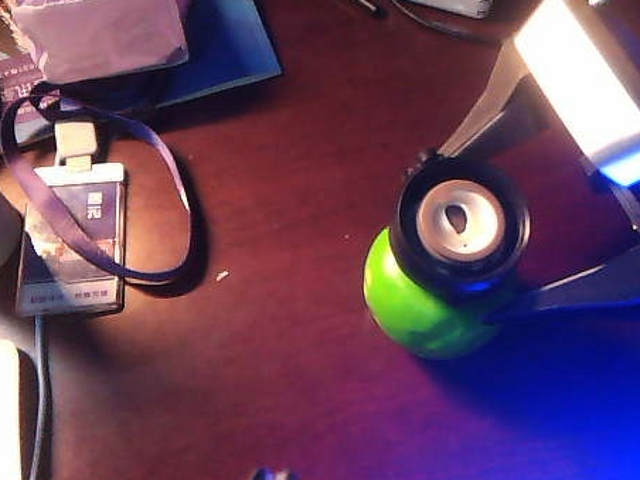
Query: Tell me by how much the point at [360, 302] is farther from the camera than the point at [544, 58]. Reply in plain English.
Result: It's 17.0 cm deeper.
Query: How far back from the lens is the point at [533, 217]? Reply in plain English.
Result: About 41.5 cm.
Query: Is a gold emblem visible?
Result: no
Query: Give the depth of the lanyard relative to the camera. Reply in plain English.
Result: About 40.8 cm from the camera.
